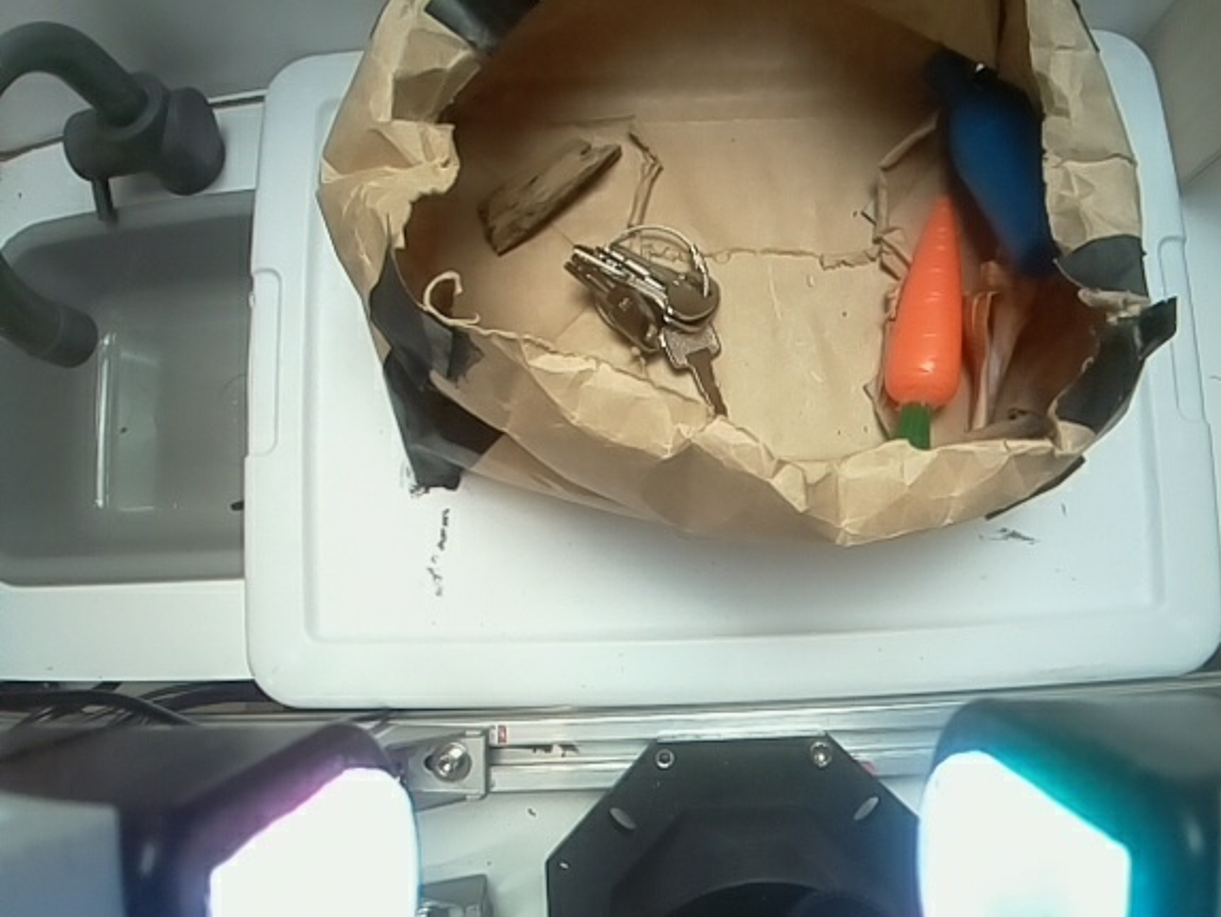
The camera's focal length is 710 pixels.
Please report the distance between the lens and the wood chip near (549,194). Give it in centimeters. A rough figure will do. 30
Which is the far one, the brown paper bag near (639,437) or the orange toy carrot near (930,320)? orange toy carrot
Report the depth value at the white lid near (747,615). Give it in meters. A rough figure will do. 0.29
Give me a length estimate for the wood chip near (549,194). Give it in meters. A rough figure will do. 0.07
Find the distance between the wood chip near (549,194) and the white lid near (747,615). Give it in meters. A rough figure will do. 0.20
